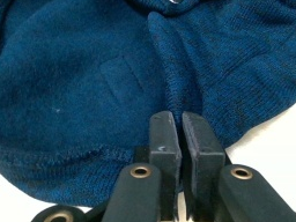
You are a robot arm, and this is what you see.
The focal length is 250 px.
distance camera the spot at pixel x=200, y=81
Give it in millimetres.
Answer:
Approximately 145 millimetres
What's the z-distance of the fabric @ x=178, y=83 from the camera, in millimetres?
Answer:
Approximately 126 millimetres
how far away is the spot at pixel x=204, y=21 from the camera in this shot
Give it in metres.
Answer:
Approximately 0.178 metres
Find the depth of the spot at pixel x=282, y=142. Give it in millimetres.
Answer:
Approximately 136 millimetres
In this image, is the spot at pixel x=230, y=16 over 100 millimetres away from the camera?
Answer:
Yes
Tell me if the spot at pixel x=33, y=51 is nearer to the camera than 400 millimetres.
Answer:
Yes
